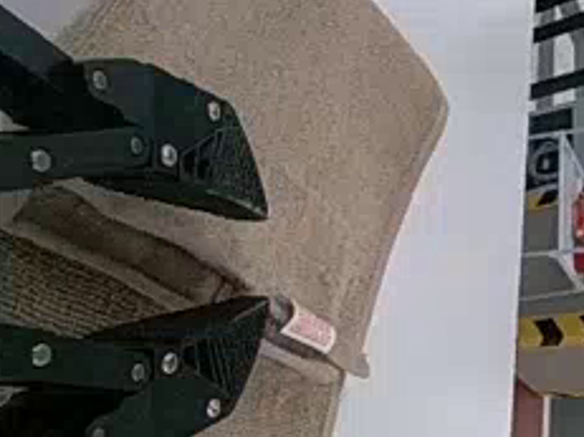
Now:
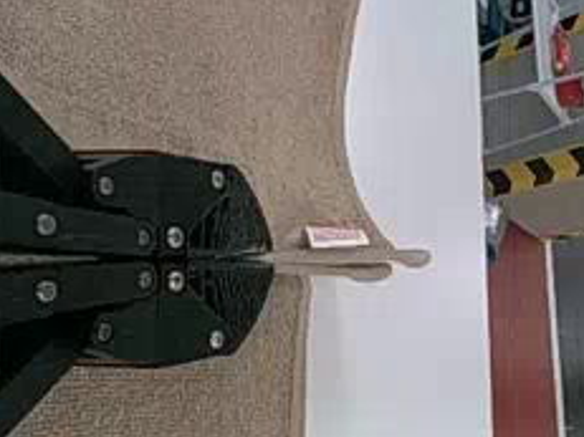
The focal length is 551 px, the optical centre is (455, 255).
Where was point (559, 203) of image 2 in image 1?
[566, 365]
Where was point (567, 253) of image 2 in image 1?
[565, 408]
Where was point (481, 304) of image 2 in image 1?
out of view
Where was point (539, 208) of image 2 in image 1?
[544, 367]
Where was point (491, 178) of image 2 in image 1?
hidden
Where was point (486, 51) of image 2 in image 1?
hidden
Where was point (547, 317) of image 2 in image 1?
out of view
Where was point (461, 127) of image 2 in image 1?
out of view
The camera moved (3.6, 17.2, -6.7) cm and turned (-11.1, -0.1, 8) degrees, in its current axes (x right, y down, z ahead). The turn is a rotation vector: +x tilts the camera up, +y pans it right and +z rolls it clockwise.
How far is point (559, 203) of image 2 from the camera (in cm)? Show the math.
Match in image 1: (566, 365)
Lens distortion: small
Corrected for the turn = (566, 365) rotated by (11.1, 0.1, -8) degrees = (572, 241)
Disparity in y = 241 − 203 = 38 px
Pixels from centre = 241 − 255 = -14 px
Depth = (focal length × move down − pixels from centre × move ahead) / disparity = (551 × 17.2 − (-14) × (-6.7)) / 38 = (9477.2 − 93.8) / 38 = 9383.4 / 38 = 246.9 cm
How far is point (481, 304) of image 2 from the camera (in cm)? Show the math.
Match in image 1: out of view, so can't triangulate
Estimated depth ≈ 48.2 cm
